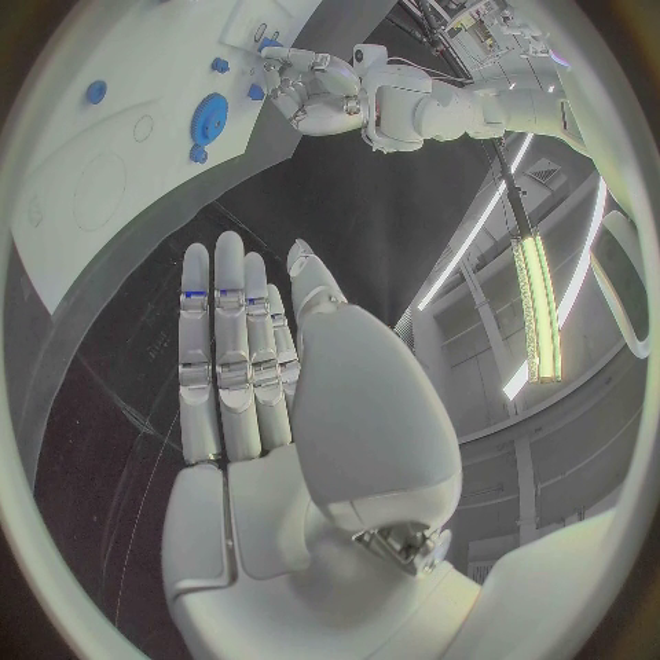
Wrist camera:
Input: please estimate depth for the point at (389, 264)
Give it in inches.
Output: 47.4 inches
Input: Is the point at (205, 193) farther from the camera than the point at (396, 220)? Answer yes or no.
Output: no
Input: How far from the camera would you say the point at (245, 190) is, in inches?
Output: 33.3 inches
